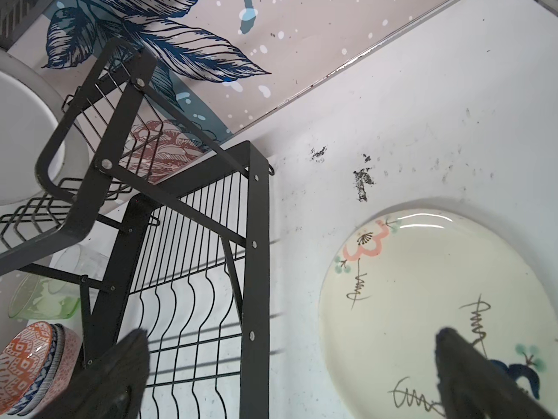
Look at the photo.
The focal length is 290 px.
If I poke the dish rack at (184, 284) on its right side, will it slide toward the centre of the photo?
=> No.
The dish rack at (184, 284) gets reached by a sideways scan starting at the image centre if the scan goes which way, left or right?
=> Left.
